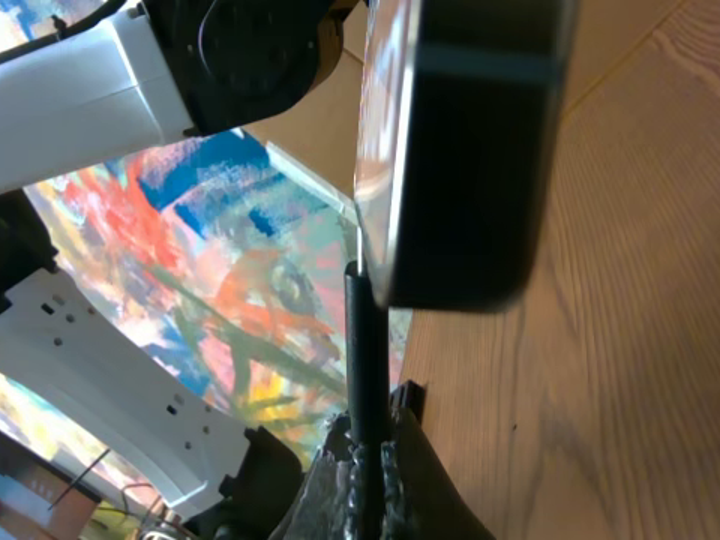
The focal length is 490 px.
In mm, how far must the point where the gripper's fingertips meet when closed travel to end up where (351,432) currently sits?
15

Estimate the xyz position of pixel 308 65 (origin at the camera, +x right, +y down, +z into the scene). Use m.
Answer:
(-0.021, -0.082, 0.195)

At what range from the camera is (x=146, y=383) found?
0.334 metres

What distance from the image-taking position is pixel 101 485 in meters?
1.293

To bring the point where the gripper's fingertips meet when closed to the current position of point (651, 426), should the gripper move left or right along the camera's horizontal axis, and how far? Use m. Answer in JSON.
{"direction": "right", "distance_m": 0.166}

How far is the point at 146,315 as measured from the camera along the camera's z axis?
3.625 ft

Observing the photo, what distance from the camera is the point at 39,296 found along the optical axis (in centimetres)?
30.7

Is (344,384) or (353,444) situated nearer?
(353,444)

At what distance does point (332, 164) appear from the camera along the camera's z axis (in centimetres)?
79.9

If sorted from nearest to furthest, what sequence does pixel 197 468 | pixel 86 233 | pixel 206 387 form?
1. pixel 197 468
2. pixel 86 233
3. pixel 206 387

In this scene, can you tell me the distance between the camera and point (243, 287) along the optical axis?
1.000 meters

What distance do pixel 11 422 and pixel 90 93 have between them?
151.0cm

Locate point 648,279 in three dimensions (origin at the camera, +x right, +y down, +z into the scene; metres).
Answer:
(0.208, 0.007, 0.348)

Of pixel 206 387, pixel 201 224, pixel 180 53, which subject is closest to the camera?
pixel 180 53

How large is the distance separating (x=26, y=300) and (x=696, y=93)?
0.563 metres

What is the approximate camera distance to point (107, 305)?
1111mm

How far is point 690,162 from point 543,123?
0.438m

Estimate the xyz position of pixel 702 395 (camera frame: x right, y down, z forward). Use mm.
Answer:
(186, 68, 262)

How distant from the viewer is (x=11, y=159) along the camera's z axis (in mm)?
231

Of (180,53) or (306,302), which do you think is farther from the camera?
(306,302)

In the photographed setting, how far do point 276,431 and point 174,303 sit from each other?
1.388 ft

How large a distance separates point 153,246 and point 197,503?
0.753m

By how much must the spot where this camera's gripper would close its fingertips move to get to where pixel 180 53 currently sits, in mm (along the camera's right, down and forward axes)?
(-71, -120, 96)

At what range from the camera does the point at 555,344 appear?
393 millimetres

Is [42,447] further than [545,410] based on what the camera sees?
Yes

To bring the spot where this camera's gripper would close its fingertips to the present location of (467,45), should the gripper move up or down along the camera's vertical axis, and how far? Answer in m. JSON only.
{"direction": "up", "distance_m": 0.051}

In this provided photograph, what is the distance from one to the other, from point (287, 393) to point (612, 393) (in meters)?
0.924
